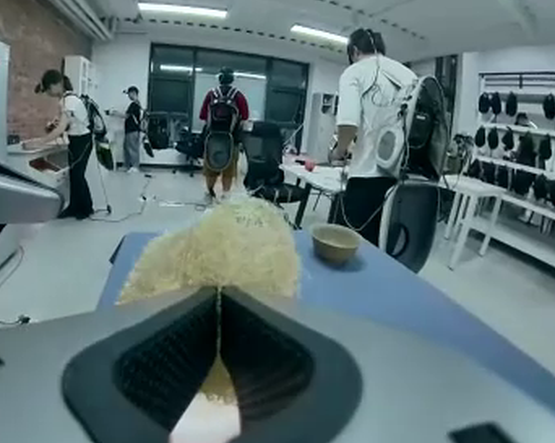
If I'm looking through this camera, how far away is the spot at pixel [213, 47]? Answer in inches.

137.8 in

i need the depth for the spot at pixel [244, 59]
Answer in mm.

3803 mm

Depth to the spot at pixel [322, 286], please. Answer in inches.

18.1 in

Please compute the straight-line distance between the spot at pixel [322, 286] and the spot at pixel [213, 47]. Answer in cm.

452.7 cm

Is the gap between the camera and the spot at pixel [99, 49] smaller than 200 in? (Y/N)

Y

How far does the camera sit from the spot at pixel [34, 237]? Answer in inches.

55.4 in

